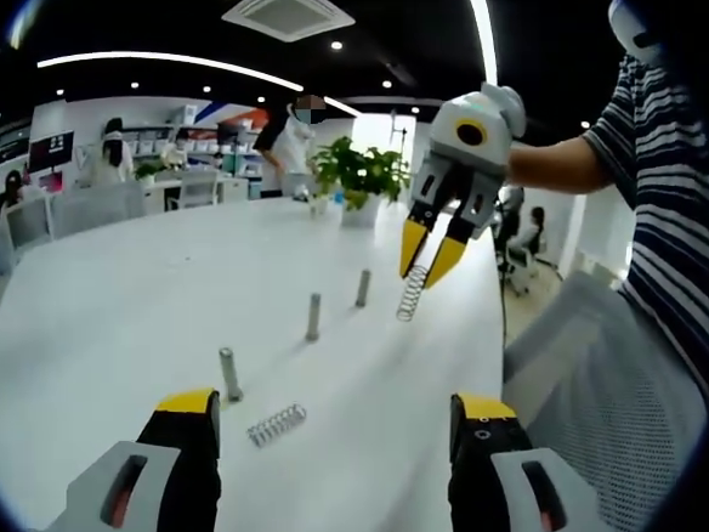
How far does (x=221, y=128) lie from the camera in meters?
3.375

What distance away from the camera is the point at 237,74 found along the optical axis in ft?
11.882

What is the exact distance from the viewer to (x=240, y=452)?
144mm

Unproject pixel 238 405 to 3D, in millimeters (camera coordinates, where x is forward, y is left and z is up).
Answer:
(188, 102, -123)

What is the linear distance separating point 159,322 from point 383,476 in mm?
314

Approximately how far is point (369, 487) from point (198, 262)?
1.594 ft

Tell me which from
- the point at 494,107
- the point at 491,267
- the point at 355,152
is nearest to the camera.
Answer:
the point at 494,107

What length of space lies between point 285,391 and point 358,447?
0.087 meters

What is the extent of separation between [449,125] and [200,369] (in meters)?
0.328

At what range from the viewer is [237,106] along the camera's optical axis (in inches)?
167.57

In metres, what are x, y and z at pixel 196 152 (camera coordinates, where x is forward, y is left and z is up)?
(3.929, 2.999, 2.235)

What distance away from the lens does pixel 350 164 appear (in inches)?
36.00

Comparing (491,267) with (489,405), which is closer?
(489,405)

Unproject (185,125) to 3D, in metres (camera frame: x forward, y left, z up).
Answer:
(3.651, 3.216, 2.785)

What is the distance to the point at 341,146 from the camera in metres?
0.924

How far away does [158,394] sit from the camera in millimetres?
166

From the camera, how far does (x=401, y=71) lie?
10.851ft

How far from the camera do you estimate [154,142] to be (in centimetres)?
325.6

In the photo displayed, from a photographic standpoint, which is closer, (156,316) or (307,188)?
(156,316)

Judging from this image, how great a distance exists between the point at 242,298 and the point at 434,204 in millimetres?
298

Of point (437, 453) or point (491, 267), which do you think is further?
point (491, 267)

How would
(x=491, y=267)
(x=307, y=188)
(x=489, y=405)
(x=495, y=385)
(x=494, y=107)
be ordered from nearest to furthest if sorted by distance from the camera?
(x=489, y=405) < (x=494, y=107) < (x=495, y=385) < (x=491, y=267) < (x=307, y=188)

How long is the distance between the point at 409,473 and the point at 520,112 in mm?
307
